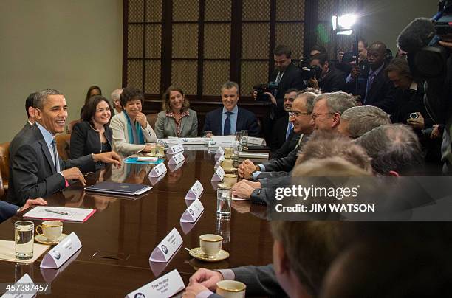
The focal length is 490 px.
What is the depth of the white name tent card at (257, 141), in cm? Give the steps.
Edges: (247, 141), (265, 141)
Real span parallel to the image plane: about 18.0 cm
Apparent span = 265 - 247 = 18 px
Depth = focal length * real span / apparent span = 490 * 18.0 / 18 = 490.0 cm
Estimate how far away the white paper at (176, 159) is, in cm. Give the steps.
Edges: (168, 163), (184, 157)
Real span parallel to the image plane: about 13.1 cm
Apparent span = sqrt((184 - 168)^2 + (163 - 157)^2) = 17 px
Depth = focal length * real span / apparent span = 490 * 13.1 / 17 = 377.6 cm
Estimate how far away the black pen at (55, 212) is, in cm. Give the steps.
Edges: (44, 210), (68, 213)
Real span parallel to the image plane: about 10.5 cm
Apparent span = sqrt((68 - 44)^2 + (213 - 210)^2) = 24 px
Depth = focal length * real span / apparent span = 490 * 10.5 / 24 = 214.4 cm
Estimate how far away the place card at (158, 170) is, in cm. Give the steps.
Edges: (148, 176), (166, 166)
Real span parallel to the image plane: about 12.8 cm
Apparent span = sqrt((166 - 148)^2 + (176 - 166)^2) = 21 px
Depth = focal length * real span / apparent span = 490 * 12.8 / 21 = 298.7 cm
